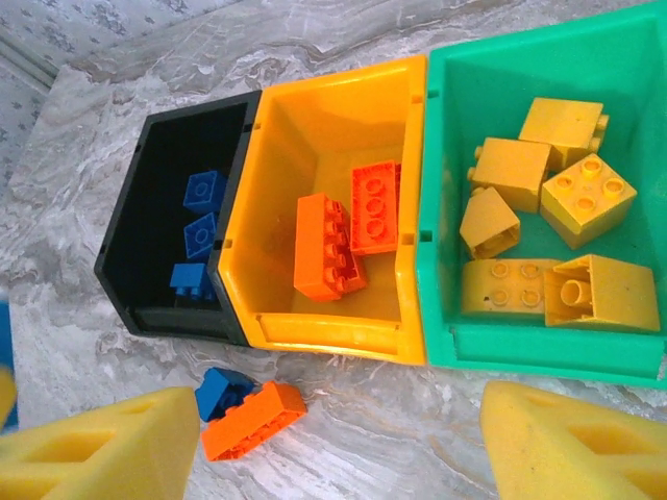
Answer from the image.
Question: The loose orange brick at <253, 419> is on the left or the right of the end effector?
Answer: Left.

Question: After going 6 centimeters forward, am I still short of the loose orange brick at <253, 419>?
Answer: Yes.

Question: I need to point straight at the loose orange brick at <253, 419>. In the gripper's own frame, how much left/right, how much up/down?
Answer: Left: 5.2 centimeters, down: 13.4 centimeters.

